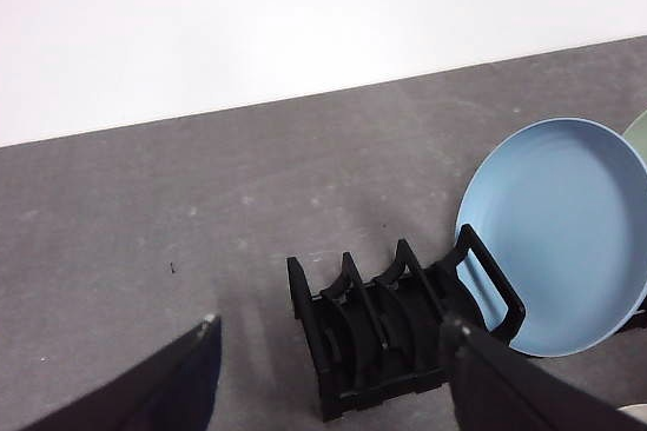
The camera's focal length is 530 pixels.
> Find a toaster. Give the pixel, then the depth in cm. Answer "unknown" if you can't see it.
unknown
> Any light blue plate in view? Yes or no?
Yes.
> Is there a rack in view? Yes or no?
Yes.
